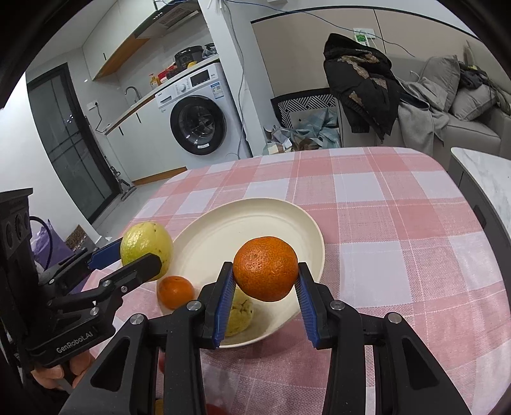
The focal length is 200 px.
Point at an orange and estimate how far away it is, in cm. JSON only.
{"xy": [265, 265], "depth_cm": 10.6}
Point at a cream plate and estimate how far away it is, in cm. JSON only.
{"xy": [211, 241], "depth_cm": 27.4}
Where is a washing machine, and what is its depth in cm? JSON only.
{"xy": [204, 124], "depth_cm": 154.6}
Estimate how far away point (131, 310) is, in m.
0.220
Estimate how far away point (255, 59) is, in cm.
130.6
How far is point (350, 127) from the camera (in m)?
0.961
